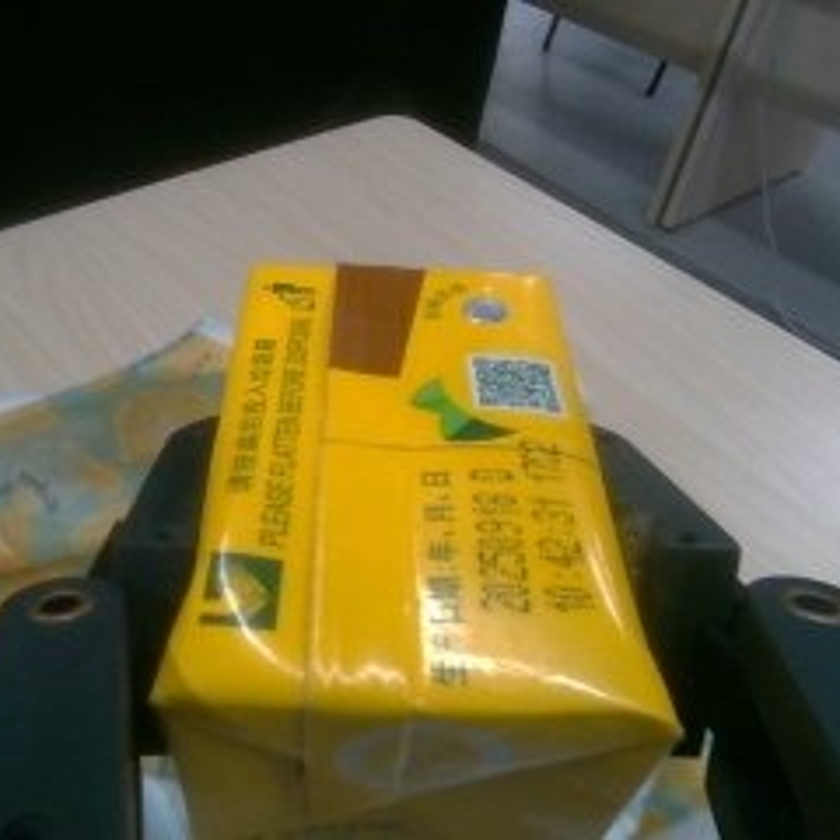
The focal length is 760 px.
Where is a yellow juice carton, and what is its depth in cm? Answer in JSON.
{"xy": [407, 691], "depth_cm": 6.4}
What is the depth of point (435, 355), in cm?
9.3
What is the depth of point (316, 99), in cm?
104.6
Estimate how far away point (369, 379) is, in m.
0.089
